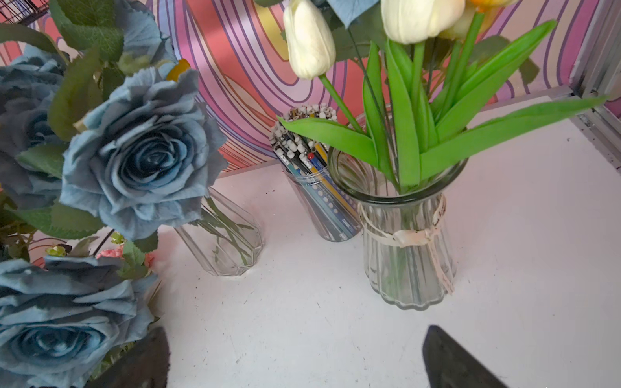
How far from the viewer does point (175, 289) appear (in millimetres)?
473

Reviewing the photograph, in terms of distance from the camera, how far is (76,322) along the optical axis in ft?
0.45

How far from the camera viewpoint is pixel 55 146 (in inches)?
5.19

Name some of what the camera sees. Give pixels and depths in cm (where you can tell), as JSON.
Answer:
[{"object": "faceted glass vase", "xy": [223, 241]}, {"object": "pencil cup", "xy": [321, 199], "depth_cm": 35.0}]

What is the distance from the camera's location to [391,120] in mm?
194

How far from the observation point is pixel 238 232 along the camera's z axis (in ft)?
1.32

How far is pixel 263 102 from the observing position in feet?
1.71

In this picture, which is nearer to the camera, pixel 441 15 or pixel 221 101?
pixel 441 15

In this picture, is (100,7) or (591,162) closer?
(100,7)

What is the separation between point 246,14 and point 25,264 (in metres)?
0.41

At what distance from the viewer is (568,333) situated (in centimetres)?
27.6

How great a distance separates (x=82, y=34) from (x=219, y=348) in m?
0.38

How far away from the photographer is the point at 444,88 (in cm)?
16.4

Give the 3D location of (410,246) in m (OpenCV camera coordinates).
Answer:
(0.089, 0.044, 0.244)

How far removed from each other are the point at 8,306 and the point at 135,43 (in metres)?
0.18

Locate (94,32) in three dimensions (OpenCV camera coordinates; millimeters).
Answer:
(-140, -98, 163)

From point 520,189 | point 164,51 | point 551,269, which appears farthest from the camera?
point 520,189

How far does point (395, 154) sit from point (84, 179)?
7.37 inches
